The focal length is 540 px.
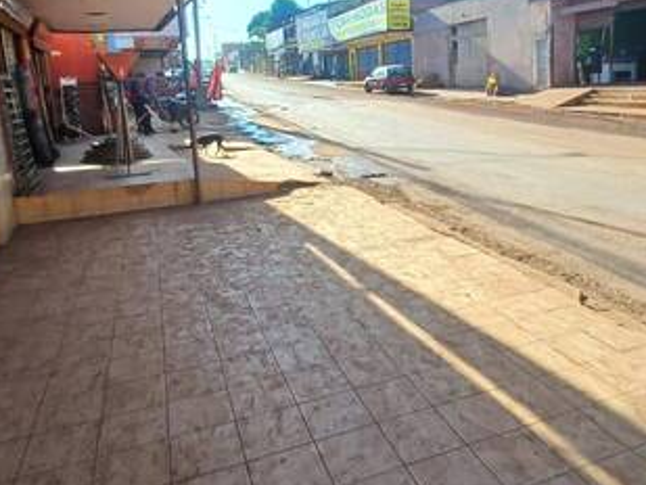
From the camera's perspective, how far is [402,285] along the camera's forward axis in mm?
4503

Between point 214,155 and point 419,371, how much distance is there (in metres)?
8.59

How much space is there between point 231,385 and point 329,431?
750 millimetres

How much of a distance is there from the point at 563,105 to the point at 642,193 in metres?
10.9

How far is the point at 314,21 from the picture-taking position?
42919 millimetres

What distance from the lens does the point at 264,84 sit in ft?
138

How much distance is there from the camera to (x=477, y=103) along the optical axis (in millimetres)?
19643

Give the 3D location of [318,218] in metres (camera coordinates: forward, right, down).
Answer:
(6.63, -0.02, -0.34)

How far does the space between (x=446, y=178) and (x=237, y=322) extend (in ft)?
18.0

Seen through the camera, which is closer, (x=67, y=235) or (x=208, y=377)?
(x=208, y=377)

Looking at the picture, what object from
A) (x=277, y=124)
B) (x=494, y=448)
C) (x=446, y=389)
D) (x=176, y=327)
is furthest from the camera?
(x=277, y=124)

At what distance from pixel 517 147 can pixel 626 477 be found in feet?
31.5

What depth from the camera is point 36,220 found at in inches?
284

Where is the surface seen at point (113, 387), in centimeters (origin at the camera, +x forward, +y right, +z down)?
(345, -118, 80)

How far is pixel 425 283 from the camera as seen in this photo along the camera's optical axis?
4492 millimetres

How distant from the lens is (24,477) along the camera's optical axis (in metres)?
2.80

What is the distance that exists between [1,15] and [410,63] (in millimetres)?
26009

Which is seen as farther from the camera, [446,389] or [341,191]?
[341,191]

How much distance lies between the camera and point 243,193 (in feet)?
26.4

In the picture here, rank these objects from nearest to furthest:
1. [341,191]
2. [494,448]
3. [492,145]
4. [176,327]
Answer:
[494,448], [176,327], [341,191], [492,145]

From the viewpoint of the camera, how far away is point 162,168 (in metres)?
8.88

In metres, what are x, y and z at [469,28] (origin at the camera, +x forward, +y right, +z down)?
(24.63, 7.24, -10.58)

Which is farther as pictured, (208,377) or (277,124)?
(277,124)
